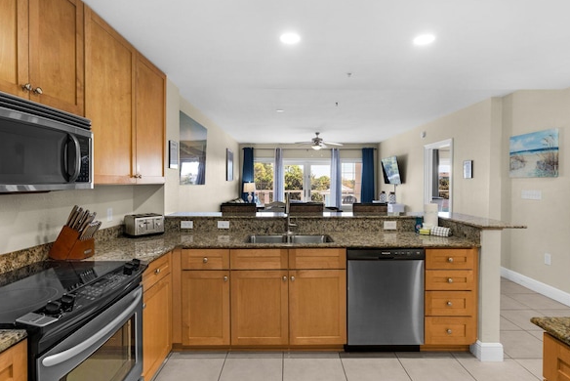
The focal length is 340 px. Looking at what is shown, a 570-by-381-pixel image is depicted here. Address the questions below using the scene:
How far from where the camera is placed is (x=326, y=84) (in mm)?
3528

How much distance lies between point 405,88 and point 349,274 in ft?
7.11

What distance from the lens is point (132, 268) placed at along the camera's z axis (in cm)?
180

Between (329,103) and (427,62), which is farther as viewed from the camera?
(329,103)

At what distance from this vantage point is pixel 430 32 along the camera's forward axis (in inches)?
89.3

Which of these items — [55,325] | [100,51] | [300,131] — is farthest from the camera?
[300,131]

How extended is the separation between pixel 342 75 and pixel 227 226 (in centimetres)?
178

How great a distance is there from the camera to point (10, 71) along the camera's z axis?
140cm

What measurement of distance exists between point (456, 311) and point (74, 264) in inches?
104

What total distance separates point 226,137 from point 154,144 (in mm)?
4703

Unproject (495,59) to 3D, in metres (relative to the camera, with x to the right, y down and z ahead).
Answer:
(1.72, -1.07, 2.76)

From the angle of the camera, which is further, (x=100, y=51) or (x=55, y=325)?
(x=100, y=51)

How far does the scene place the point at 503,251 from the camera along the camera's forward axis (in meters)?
4.55

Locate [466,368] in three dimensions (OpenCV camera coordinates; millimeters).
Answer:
(1317, 1294, 2488)

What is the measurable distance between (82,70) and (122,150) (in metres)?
0.59

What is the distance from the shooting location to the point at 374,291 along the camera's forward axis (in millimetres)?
2592

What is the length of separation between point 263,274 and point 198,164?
280cm

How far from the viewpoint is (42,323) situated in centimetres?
114

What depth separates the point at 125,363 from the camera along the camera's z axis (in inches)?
68.1

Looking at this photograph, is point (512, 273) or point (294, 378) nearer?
point (294, 378)

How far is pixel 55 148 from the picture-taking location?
152 cm

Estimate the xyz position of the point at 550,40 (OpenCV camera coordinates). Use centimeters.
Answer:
(189, -107, 240)

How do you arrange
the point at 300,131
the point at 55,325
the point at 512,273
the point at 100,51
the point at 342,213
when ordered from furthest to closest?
the point at 300,131 → the point at 512,273 → the point at 342,213 → the point at 100,51 → the point at 55,325
